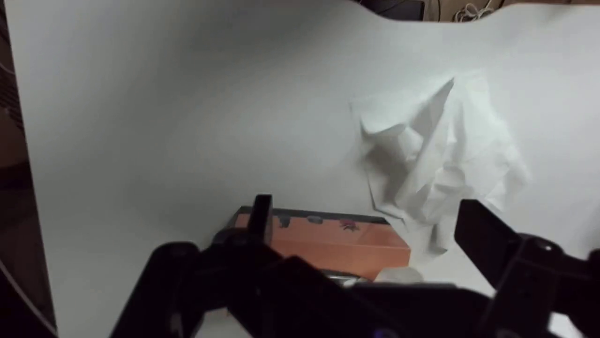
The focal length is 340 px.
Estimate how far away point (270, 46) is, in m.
0.509
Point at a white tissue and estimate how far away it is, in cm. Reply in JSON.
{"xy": [446, 161], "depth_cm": 51.2}
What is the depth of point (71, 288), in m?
0.571
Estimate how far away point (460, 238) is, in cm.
15.5
